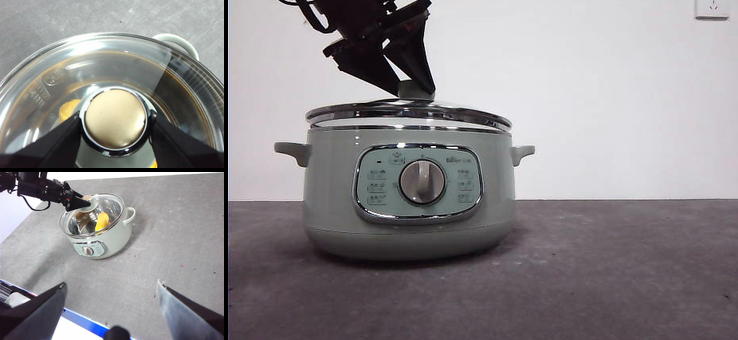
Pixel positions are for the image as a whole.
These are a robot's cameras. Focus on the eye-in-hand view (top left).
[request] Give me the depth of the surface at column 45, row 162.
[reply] 3.0 in
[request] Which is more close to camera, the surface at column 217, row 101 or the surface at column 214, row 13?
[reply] the surface at column 217, row 101
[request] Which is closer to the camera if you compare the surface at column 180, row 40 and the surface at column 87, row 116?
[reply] the surface at column 87, row 116
